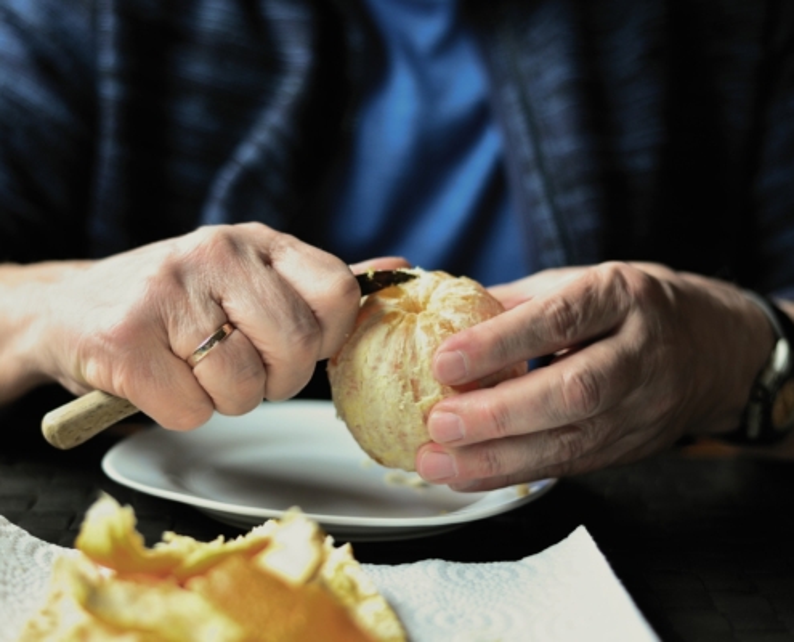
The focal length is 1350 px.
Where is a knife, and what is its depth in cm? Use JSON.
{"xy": [116, 408], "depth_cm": 55.6}
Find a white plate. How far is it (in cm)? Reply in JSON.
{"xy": [295, 477], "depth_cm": 64.1}
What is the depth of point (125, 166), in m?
0.850
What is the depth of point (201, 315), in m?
0.550
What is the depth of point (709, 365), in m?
0.673
